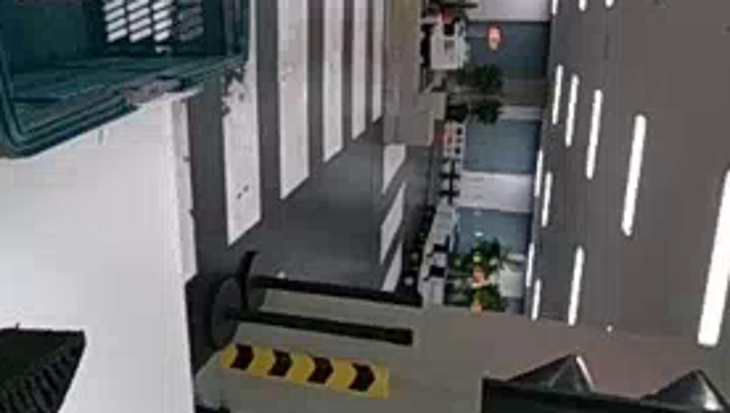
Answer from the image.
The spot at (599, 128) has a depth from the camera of 8.1 metres.
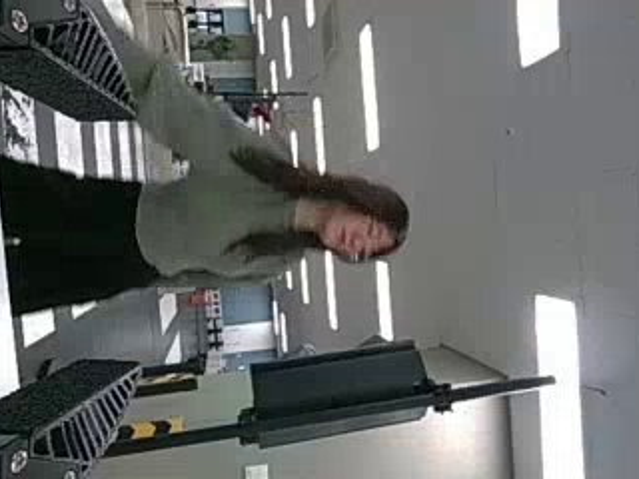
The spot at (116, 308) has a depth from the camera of 4.2 metres.
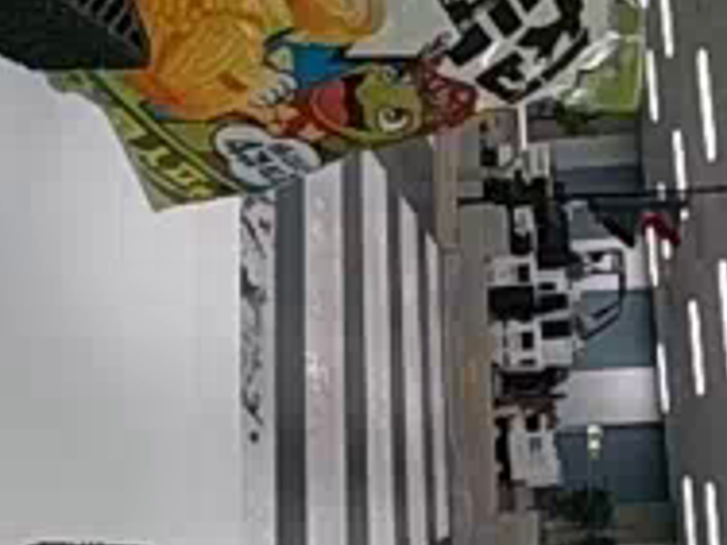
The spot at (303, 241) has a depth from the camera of 3.4 metres.
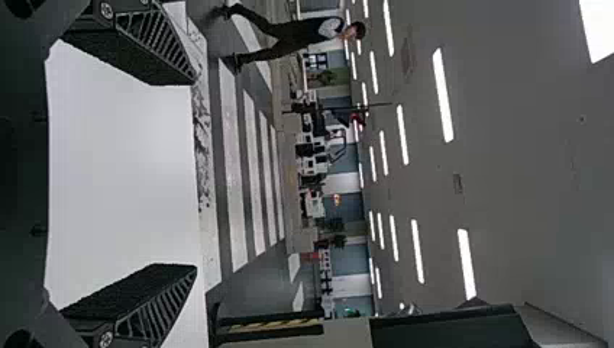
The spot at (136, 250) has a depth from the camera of 0.5 metres.
